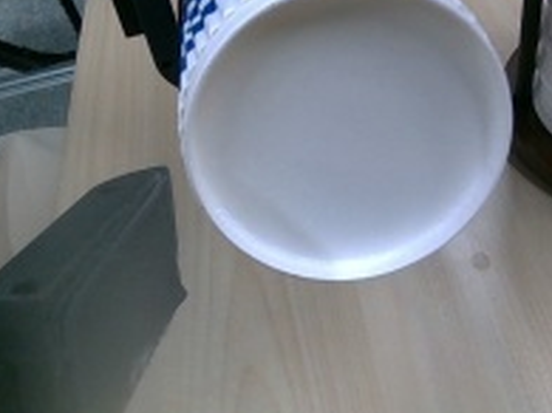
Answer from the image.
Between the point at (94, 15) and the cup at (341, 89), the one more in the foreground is the cup at (341, 89).
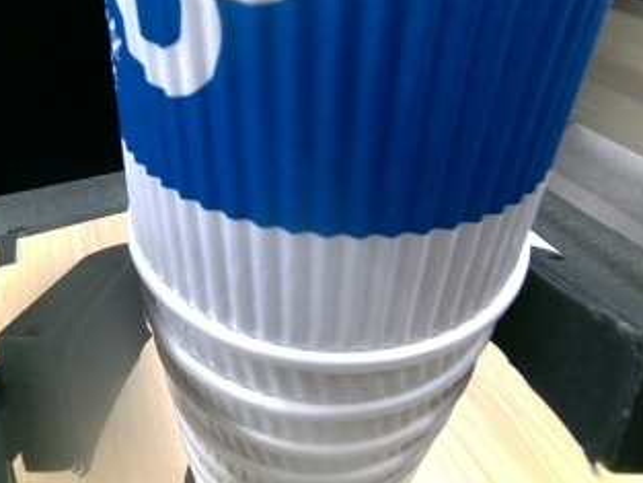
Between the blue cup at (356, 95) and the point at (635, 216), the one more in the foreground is the blue cup at (356, 95).
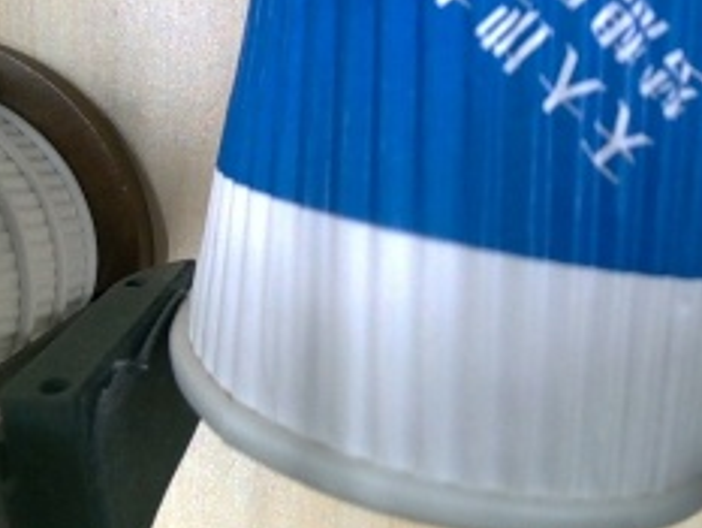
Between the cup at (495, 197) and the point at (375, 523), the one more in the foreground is the cup at (495, 197).
